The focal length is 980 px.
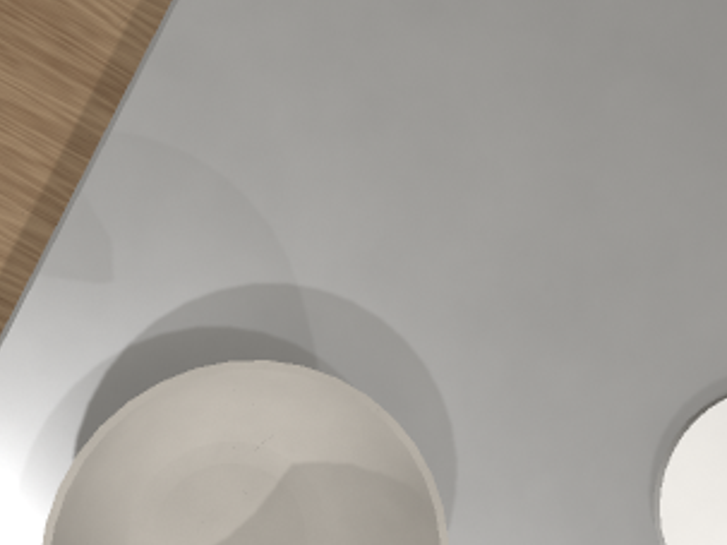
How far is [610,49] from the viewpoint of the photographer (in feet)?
1.36

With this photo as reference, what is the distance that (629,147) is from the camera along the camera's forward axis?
416 mm

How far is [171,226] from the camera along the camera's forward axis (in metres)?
0.35

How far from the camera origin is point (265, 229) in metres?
0.37

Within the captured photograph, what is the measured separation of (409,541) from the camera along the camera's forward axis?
1.157ft

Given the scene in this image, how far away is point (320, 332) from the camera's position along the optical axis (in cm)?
37.3

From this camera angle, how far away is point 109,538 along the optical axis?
33.5 centimetres

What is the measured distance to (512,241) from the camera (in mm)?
399

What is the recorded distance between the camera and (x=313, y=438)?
1.170ft
